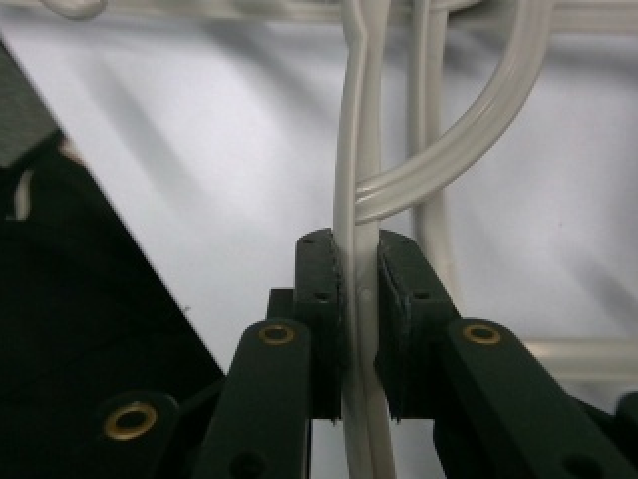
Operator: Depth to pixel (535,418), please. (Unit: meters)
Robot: 0.053 m
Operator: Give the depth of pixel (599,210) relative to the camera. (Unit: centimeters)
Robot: 13.0 cm
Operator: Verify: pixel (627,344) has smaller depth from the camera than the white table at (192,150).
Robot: Yes
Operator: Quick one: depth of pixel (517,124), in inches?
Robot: 5.4 in
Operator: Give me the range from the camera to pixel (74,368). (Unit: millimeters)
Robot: 171 mm
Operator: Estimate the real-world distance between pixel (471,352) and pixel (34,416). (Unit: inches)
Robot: 6.4 in
